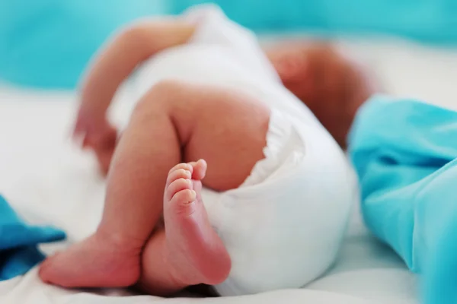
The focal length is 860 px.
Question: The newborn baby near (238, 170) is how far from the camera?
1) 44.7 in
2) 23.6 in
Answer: 2

